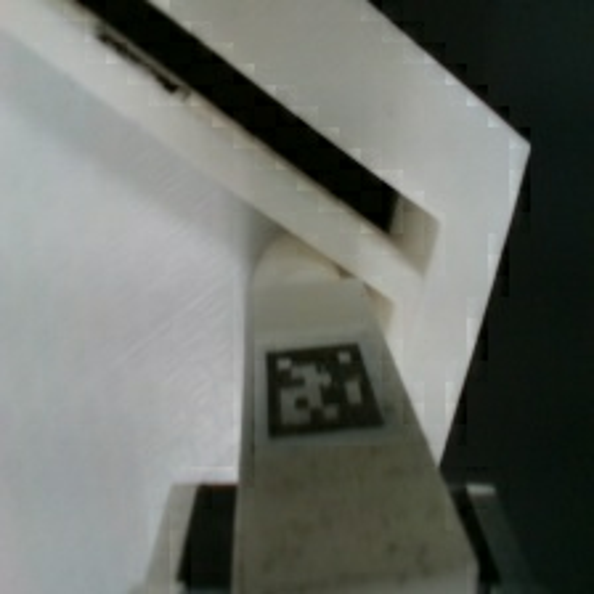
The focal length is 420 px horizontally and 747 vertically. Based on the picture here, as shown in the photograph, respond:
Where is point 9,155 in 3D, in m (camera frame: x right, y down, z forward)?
(-0.083, -0.022, 0.119)

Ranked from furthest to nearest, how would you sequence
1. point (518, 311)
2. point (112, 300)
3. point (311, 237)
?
point (518, 311) > point (112, 300) > point (311, 237)

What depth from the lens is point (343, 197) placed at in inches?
5.12

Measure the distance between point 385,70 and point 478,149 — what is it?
2.8 cm

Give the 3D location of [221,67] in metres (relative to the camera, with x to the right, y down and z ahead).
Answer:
(-0.023, -0.036, 0.119)

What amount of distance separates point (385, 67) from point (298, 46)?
0.073 ft

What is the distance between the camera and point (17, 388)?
0.433ft

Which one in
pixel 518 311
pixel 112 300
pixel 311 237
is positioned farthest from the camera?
pixel 518 311

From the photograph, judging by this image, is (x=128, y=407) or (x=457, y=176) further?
(x=128, y=407)

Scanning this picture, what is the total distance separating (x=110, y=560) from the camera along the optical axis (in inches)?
5.81

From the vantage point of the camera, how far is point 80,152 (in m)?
0.12

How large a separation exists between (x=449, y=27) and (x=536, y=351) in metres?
0.08

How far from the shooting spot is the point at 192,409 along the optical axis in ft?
0.46

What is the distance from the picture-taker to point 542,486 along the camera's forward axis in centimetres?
17.1

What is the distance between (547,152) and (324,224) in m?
0.09

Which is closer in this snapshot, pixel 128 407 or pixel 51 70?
pixel 51 70

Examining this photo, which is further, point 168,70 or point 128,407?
point 128,407

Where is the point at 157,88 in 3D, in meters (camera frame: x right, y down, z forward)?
(-0.033, -0.027, 0.098)

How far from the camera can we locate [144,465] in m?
0.14

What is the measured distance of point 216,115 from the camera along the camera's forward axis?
103 mm

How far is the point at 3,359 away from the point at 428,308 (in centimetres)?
12.8

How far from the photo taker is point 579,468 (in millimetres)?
172

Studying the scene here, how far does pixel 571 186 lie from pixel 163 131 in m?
0.14
